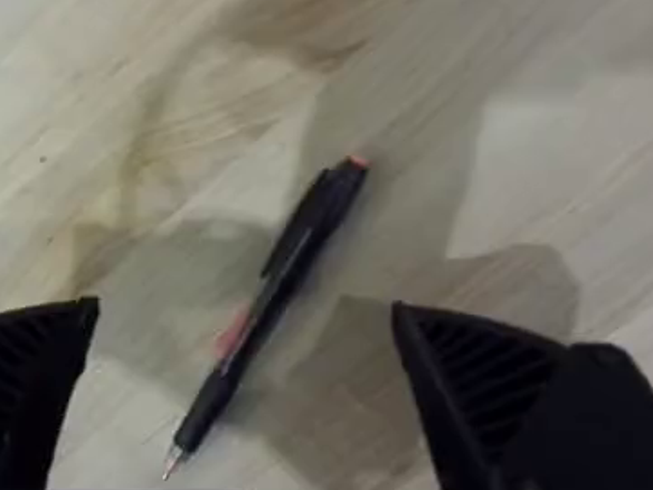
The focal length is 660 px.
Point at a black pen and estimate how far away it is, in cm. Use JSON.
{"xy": [322, 208], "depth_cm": 23.7}
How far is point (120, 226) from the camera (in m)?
0.259
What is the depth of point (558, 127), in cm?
23.0
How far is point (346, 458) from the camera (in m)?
0.256
